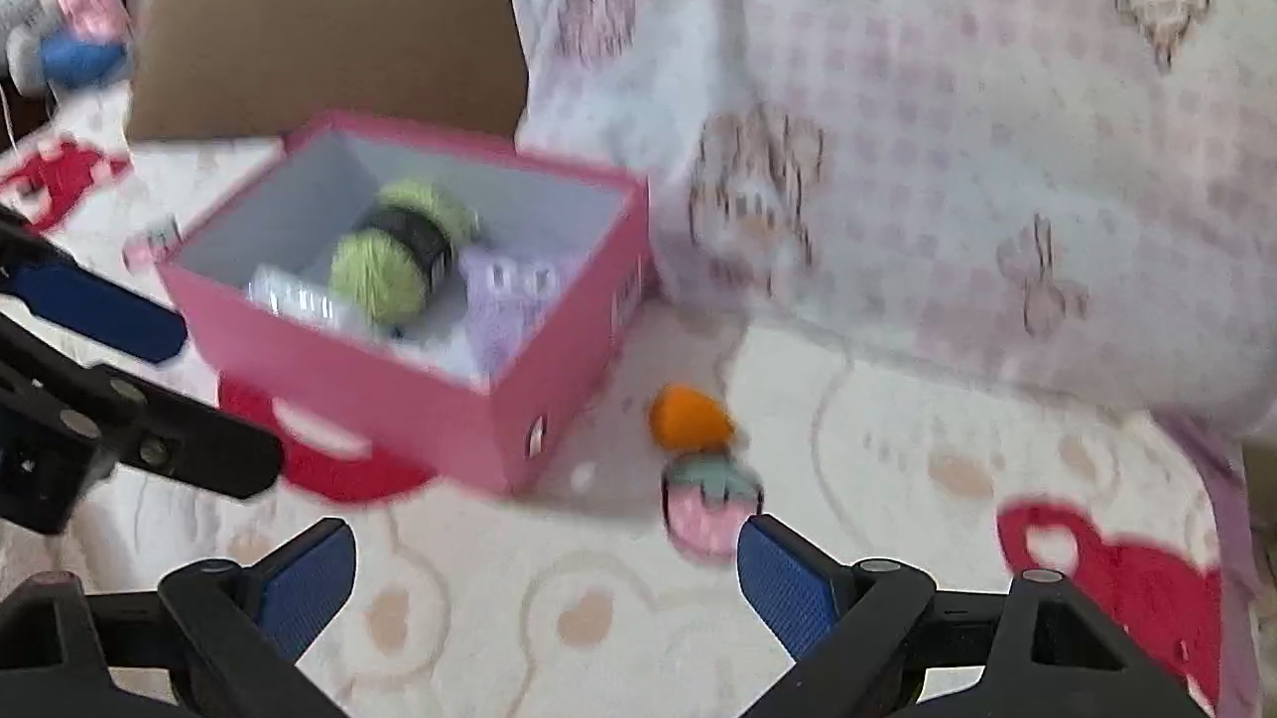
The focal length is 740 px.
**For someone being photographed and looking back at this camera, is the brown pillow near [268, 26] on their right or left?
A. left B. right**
B. right

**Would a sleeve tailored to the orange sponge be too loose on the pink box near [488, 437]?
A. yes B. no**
B. no

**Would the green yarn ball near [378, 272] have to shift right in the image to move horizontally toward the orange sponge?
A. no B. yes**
B. yes

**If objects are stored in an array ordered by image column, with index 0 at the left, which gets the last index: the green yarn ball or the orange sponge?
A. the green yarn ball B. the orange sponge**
B. the orange sponge

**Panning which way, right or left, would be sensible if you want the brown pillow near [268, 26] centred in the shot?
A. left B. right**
A. left

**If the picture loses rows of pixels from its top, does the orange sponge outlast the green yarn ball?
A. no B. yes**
B. yes

